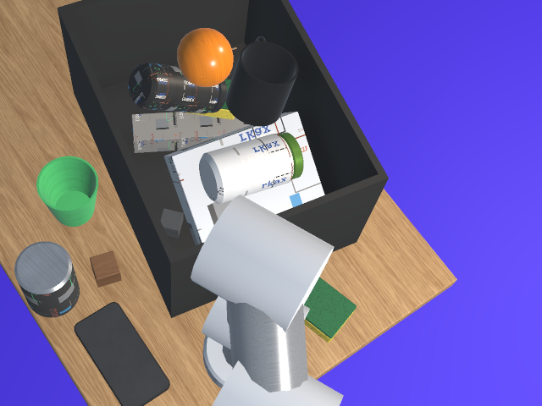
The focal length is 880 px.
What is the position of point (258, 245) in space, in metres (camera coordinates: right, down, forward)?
(-0.011, 0.038, 0.789)

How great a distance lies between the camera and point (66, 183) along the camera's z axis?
4.245 feet

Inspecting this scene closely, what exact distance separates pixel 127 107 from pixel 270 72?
26.2 centimetres

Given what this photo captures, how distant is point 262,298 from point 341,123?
452 mm

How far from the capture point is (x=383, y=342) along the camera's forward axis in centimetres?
189.9

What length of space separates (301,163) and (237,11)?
1.024ft

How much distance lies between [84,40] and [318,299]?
0.500 meters

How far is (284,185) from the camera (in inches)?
49.64

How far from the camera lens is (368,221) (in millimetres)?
1345

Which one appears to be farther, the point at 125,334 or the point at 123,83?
the point at 123,83

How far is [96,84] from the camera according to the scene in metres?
1.144

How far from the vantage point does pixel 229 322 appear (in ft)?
2.714

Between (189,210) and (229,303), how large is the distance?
424mm

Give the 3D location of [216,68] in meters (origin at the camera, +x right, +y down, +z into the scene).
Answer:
(-0.073, -0.181, 1.179)

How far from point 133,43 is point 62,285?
39.5 cm

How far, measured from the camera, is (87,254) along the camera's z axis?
1.278m

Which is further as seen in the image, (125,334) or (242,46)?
(242,46)

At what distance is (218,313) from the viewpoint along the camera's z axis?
105.7 centimetres

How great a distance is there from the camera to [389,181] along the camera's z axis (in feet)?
6.774

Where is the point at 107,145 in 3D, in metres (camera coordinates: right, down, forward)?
(-0.225, -0.079, 1.215)
